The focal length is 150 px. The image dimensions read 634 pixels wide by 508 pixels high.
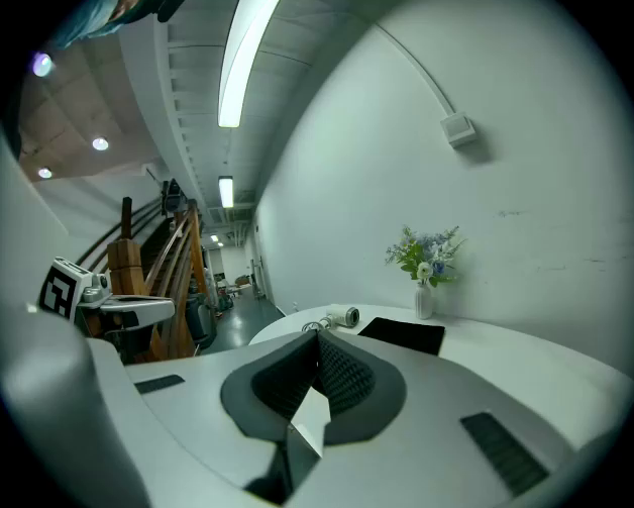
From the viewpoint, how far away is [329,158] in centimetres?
88.4

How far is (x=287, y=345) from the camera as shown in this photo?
3.15 inches

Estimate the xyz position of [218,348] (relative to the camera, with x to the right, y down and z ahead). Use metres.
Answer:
(-1.406, 1.356, 1.751)

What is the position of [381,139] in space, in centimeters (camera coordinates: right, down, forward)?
(28.3, -50.5, 55.3)

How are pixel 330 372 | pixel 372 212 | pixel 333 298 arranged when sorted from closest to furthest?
pixel 330 372 → pixel 372 212 → pixel 333 298

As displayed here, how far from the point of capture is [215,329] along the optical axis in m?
2.19

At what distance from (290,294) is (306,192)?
131.8cm

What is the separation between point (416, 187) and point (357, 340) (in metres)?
0.60

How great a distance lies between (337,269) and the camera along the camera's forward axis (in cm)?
98.3

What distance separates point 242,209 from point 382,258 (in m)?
3.98

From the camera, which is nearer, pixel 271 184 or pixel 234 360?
pixel 234 360

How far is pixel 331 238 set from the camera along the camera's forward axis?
99.4 cm

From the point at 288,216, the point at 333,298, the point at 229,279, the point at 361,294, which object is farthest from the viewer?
the point at 229,279

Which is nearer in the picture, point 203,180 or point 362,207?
point 362,207

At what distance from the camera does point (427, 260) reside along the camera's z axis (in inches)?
15.08

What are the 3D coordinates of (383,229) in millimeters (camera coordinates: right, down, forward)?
(294, -108, 642)

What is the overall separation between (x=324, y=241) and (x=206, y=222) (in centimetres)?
414.7

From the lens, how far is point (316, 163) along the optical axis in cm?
101.9

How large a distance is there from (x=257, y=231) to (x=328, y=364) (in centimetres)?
374.3

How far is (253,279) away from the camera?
3990mm

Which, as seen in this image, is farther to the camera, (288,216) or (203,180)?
(203,180)

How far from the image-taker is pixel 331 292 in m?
1.08

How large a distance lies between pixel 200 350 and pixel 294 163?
2632mm
